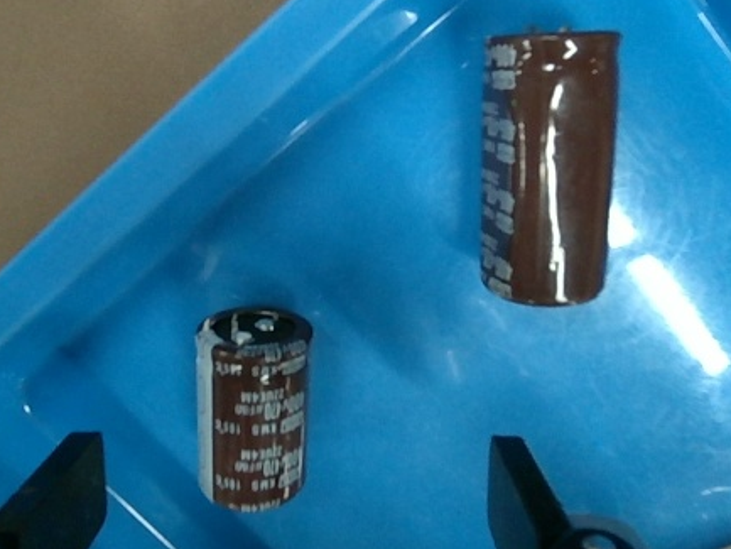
Question: In the wrist camera's image, what's the vertical gap between the short capacitor located at [255, 404] and the gripper's pointing direction, in mm?
Answer: 19mm up

Question: to get to the longer capacitor located at [551, 166], which way does the gripper go and how far on each axis
[a] 56mm right; 76mm up; 18mm back [b] 56mm right; 76mm down; 18mm back [c] 56mm left; 76mm down; 18mm back [d] 56mm left; 76mm up; 18mm back
Answer: [a] 56mm right; 76mm up; 18mm back

Question: sideways offset the short capacitor located at [255, 404] vs gripper
(Unit: mm)
Answer: 9mm left

